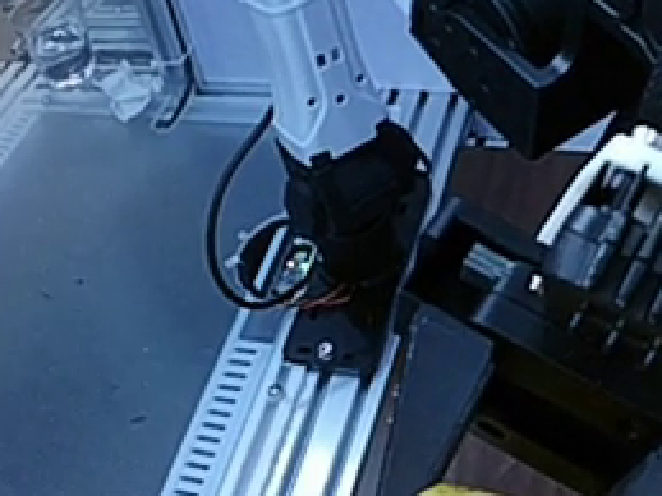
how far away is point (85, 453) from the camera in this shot 60 cm
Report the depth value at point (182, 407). 62 cm
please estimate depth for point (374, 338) 61 cm
